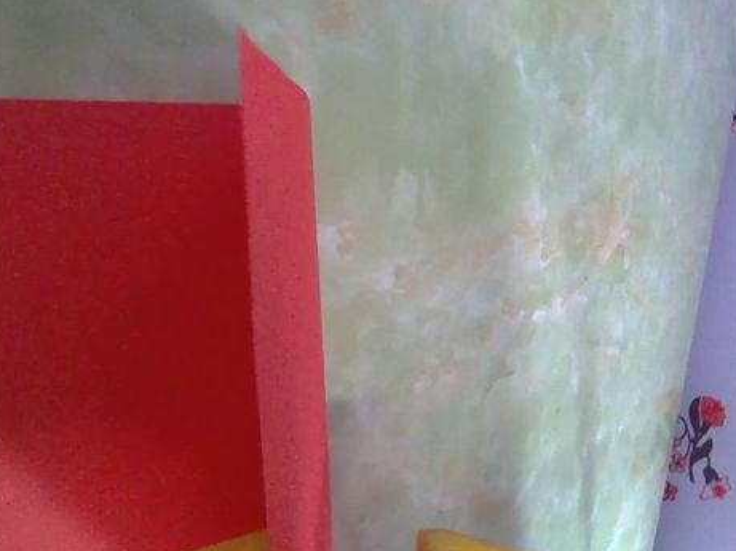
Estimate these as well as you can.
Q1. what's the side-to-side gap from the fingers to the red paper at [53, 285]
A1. Left by 5.4 centimeters.

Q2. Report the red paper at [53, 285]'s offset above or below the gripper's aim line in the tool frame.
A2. Up by 2.5 centimeters.

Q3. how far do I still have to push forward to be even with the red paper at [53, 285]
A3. 3.0 centimeters.

